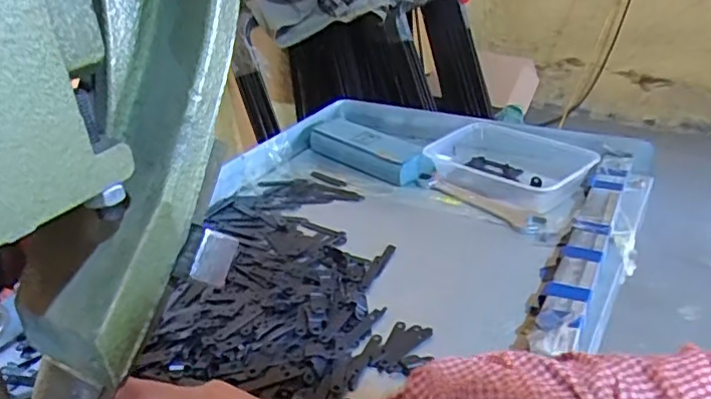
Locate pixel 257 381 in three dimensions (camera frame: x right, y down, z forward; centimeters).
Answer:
(-6.5, 12.1, 40.5)

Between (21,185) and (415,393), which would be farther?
(415,393)

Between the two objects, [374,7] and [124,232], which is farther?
[374,7]

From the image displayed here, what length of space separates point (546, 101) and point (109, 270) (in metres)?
2.648

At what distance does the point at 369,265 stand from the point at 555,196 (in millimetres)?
212

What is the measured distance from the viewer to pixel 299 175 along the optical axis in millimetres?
709

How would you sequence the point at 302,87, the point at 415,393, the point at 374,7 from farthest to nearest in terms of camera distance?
the point at 302,87
the point at 374,7
the point at 415,393

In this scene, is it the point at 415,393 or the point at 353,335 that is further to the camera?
the point at 353,335

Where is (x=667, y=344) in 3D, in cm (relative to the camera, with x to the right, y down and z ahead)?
(85.6, 39.8, 167.2)

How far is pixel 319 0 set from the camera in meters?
1.438

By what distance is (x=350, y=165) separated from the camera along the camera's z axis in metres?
0.710

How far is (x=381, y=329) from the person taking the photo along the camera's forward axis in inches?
18.22

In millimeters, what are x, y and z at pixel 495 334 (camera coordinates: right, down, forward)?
(105, 101, 456)

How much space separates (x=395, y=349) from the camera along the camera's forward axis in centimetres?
44.3

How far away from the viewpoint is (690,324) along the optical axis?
1706 mm

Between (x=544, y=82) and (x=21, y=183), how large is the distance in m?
2.681

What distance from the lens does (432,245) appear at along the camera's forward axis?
0.563m

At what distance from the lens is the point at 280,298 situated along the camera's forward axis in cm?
48.4

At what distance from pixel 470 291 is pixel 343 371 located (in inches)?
5.21

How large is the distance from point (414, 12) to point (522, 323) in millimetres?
1351

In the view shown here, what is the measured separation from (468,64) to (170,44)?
1.651 m

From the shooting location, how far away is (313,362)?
1.394ft

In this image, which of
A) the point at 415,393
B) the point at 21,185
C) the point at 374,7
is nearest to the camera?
the point at 21,185
